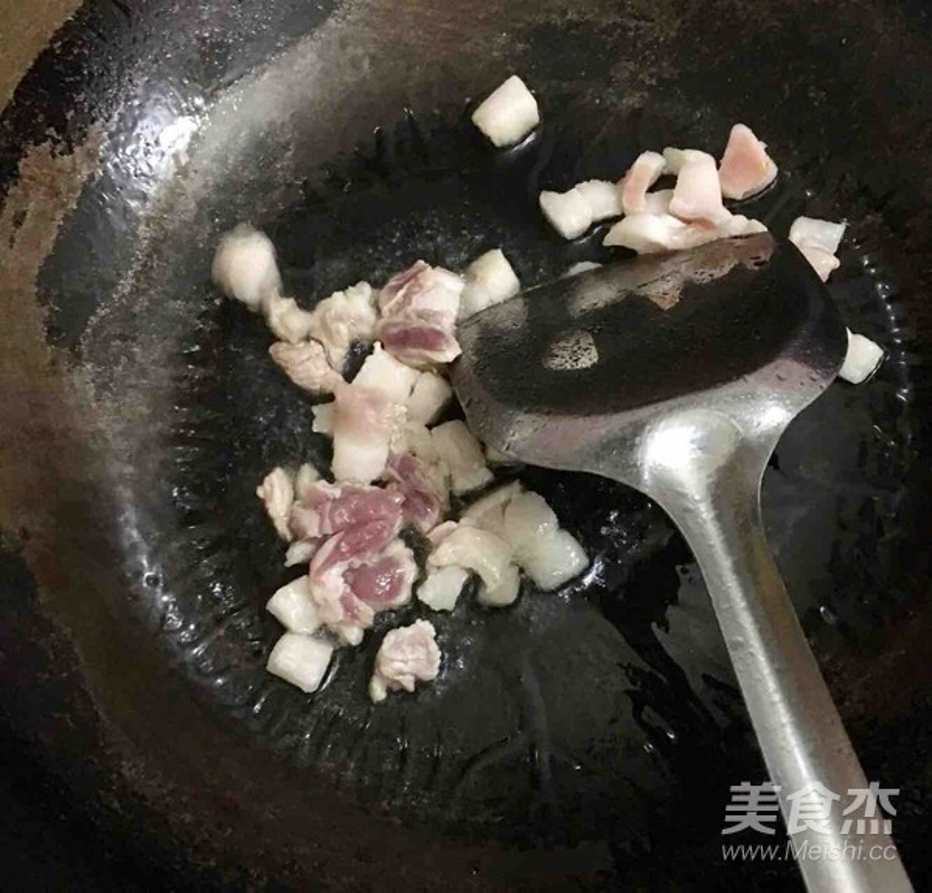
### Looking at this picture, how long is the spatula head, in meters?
~0.097 meters

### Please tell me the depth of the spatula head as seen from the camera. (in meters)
~0.392 meters

